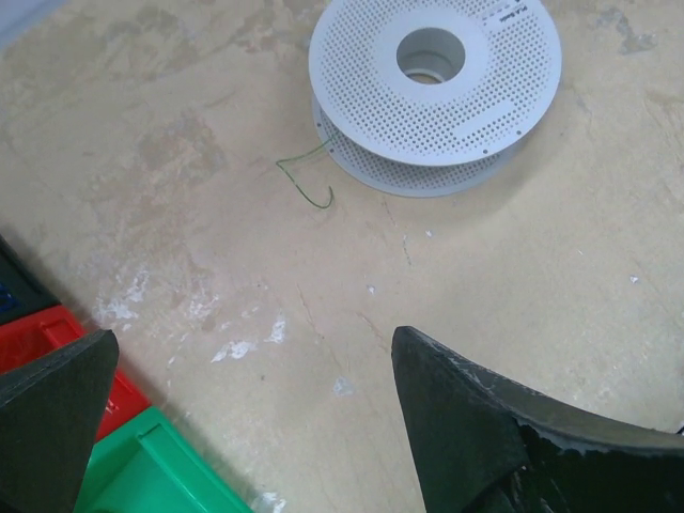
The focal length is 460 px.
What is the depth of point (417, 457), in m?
0.123
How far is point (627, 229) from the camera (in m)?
0.382
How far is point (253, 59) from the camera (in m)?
0.471
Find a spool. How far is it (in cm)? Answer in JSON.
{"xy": [436, 70], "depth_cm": 41.8}
